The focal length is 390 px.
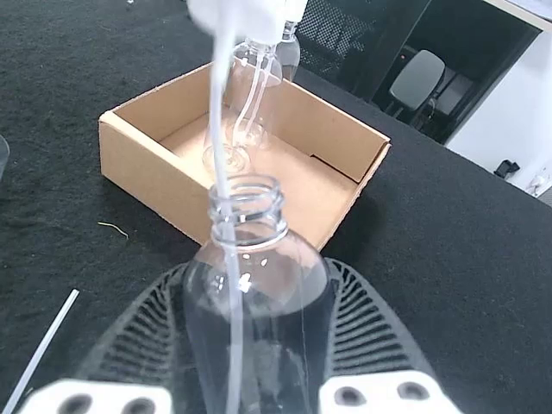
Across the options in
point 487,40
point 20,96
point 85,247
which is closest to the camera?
point 85,247

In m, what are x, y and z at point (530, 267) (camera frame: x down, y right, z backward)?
(0.053, 0.211, -0.319)

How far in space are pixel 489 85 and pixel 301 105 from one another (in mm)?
1211

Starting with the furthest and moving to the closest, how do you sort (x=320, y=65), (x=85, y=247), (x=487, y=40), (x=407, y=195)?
(x=487, y=40)
(x=320, y=65)
(x=407, y=195)
(x=85, y=247)

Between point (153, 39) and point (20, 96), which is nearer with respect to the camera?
point (20, 96)

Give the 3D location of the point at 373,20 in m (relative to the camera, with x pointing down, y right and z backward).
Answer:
(-0.266, 0.149, -0.574)

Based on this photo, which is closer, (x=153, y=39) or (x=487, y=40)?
(x=153, y=39)

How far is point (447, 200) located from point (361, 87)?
0.350 metres

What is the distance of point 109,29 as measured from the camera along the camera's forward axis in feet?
1.238

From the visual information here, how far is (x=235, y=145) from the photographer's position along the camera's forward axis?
0.318 metres

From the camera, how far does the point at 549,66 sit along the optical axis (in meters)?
1.188

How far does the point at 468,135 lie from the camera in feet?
4.685

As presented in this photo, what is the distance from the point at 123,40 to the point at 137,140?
188 millimetres

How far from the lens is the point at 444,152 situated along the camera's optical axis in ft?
1.308

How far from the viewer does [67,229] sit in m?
0.233

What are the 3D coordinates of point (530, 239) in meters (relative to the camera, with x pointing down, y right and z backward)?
(0.032, 0.226, -0.343)

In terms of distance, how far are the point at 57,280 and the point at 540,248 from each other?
0.370 meters

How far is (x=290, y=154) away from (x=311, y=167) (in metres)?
0.022

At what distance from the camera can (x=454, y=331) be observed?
0.260 meters

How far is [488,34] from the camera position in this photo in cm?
119.4

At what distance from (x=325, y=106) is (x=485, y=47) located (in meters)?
1.175

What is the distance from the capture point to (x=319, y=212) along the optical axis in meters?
0.300

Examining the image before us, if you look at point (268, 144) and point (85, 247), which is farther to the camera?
point (268, 144)
